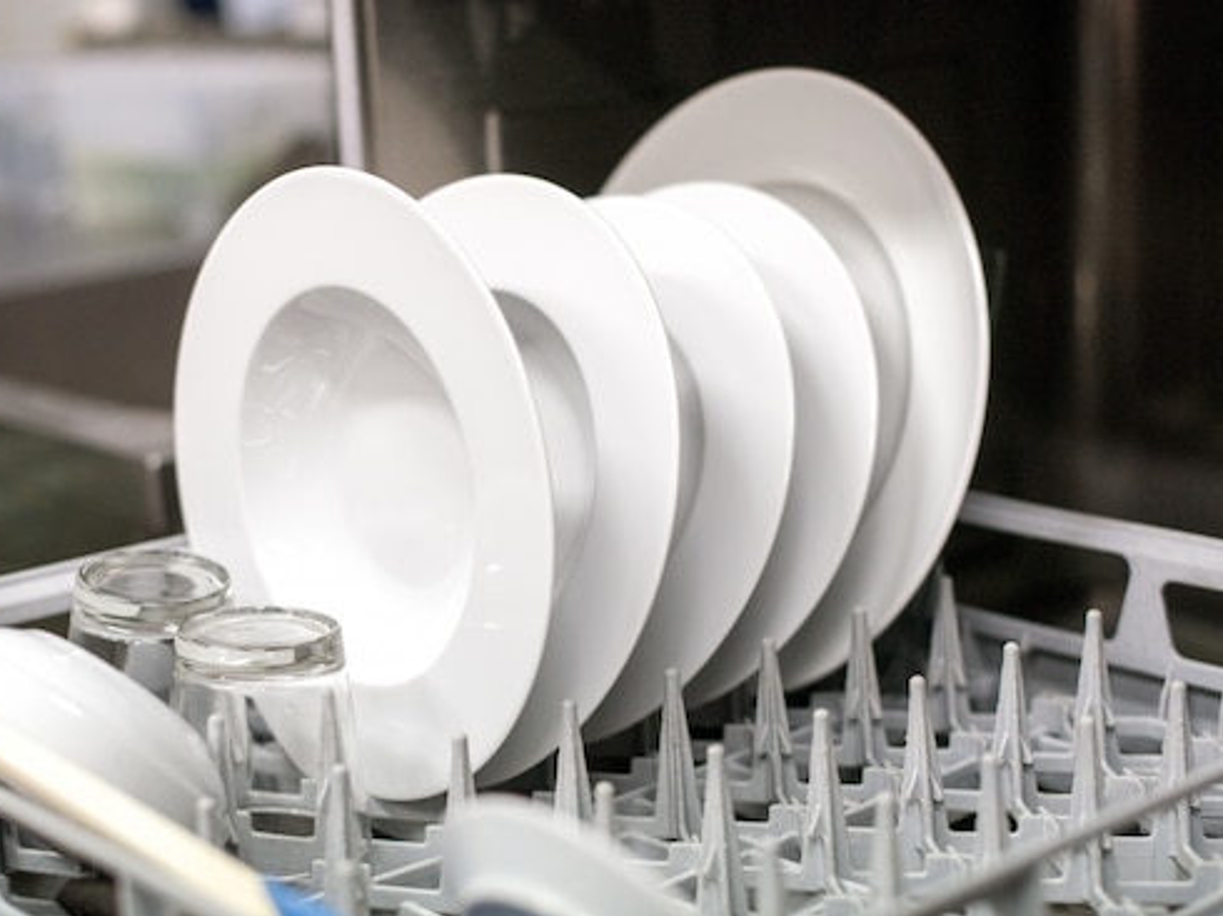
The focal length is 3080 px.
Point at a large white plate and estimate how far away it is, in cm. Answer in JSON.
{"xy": [370, 458], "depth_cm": 131.3}
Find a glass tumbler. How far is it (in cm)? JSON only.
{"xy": [268, 692], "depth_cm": 121.1}
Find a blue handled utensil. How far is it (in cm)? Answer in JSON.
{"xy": [93, 797], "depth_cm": 102.7}
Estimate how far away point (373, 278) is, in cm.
122.8
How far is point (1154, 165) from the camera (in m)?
1.697
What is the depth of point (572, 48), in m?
1.514
